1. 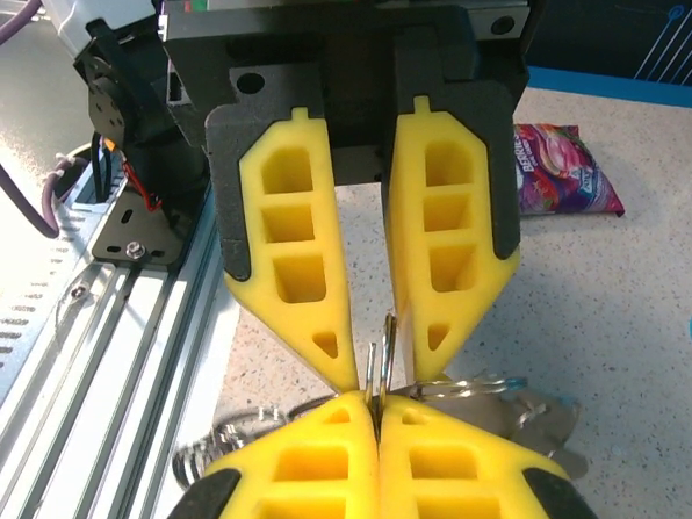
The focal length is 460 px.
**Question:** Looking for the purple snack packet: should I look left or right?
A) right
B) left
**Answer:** A)

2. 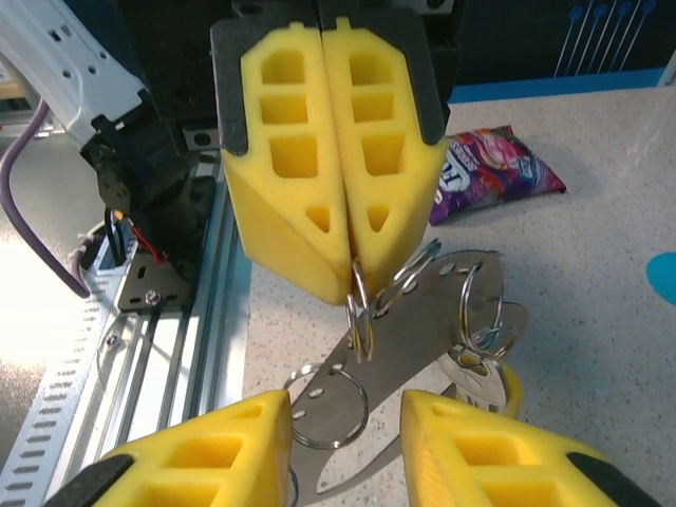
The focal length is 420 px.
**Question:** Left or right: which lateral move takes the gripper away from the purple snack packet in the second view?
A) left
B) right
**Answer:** A)

